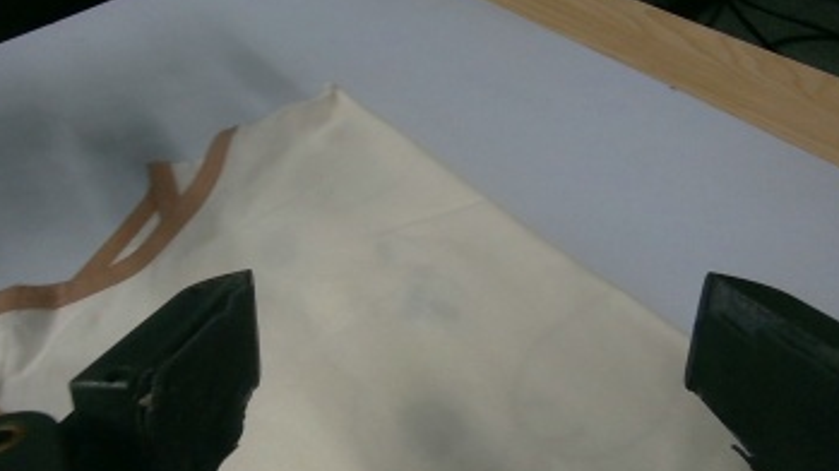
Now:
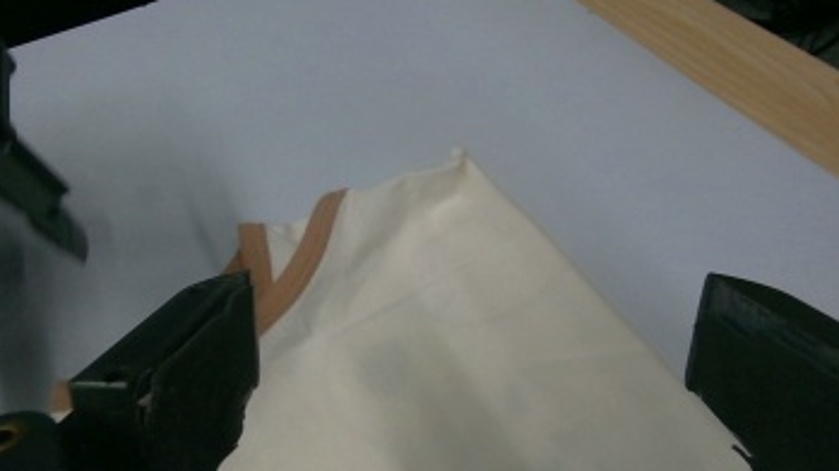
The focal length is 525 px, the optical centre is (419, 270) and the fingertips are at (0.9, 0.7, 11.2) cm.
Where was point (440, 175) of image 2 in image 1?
[315, 105]
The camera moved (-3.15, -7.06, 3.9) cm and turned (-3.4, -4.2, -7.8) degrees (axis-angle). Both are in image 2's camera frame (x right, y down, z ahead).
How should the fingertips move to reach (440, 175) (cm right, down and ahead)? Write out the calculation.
In image 1: (315, 105)
Lens distortion: small
Corrected for the turn = (315, 105) rotated by (3.4, 4.2, 7.8) degrees = (378, 62)
Disparity in y = 62 - 175 = -113 px
Pixels from centre = 62 - 270 = -208 px
Depth = (focal length · move down - pixels from centre · move ahead) / disparity = (525 · (-7.06) - (-208) · 3.9) / (-113) = (-3706.5 - (-811.2)) / (-113) = -2895.3 / (-113) = 25.6 cm
Right of the camera = (x - centre x) · depth / focal length = (440 - 419) · 25.6 / 525 = 1.0 cm
Down from the camera = (y - centre y) · depth / focal length = (175 - 270) · 25.6 / 525 = -4.6 cm
Offset = (right, down, depth) - fingertips = (1.0, -4.6, 25.6) - (0.9, 0.7, 11.2) = (0.1, -5.3, 14.4) cm
Between the fingers? no
